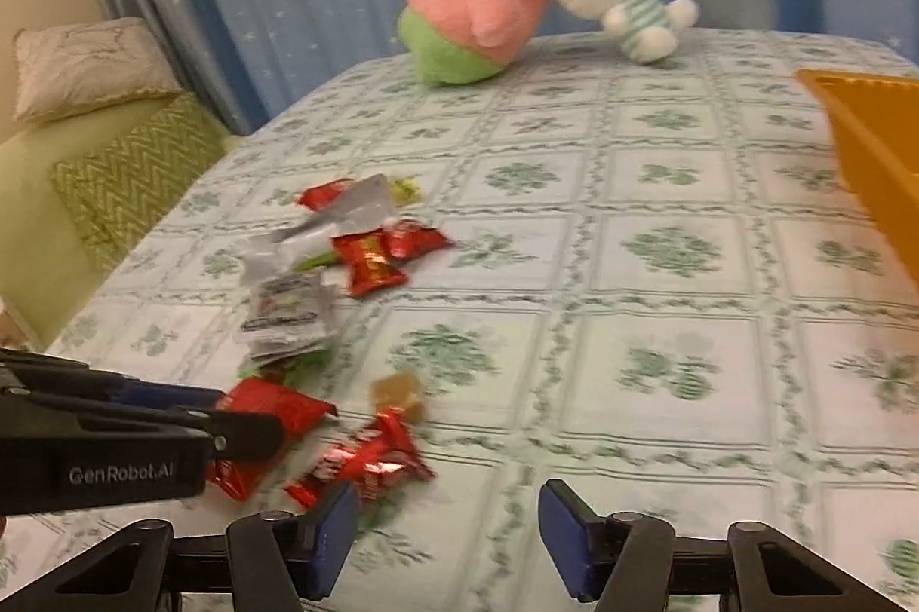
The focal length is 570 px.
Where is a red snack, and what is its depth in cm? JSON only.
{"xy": [362, 251], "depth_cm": 30.3}
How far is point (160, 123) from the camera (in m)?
1.100
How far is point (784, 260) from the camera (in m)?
0.242
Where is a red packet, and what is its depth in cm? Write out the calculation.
Location: (408, 237)
Opposite edges: (385, 246), (435, 228)
Size in the image = √((435 - 385)² + (246 - 228)²) = 53 px
Physical size ≈ 3.0 cm
Depth = focal length · physical size / size in the image = 570 · 3.0 / 53 = 32.3 cm
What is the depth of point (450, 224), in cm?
33.8
